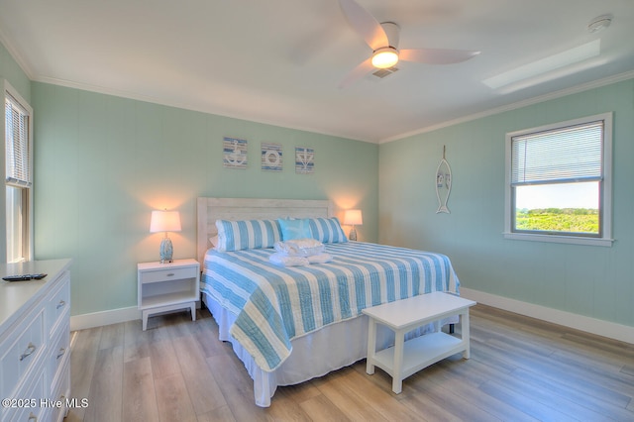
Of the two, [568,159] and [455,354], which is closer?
[455,354]

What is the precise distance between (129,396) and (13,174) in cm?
201

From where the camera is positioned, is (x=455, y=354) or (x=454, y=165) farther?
(x=454, y=165)

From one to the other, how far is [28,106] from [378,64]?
303cm

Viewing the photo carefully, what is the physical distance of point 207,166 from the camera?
144 inches

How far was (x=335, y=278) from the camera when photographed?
2146 mm

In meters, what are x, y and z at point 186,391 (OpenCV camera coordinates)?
(-0.87, 1.20, 1.93)

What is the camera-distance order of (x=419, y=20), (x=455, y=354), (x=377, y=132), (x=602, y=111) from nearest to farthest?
1. (x=419, y=20)
2. (x=455, y=354)
3. (x=602, y=111)
4. (x=377, y=132)

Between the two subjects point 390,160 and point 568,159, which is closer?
point 568,159

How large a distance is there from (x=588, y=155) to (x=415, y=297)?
2.36 m

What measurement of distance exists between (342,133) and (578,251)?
11.0ft

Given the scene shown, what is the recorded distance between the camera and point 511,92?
3.11 m

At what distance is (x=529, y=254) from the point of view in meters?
3.36

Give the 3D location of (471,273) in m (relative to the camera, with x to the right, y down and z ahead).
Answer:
(2.07, 0.85, 3.92)

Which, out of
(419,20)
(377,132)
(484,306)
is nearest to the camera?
(419,20)

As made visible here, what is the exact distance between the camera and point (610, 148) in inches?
109

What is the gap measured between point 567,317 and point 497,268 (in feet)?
2.60

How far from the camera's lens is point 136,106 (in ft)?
10.5

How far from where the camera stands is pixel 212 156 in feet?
12.1

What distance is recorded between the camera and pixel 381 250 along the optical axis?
128 inches

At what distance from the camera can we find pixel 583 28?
1999 mm

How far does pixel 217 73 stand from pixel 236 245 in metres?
1.77

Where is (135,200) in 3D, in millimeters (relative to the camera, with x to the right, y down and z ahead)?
(-2007, -115, 3211)
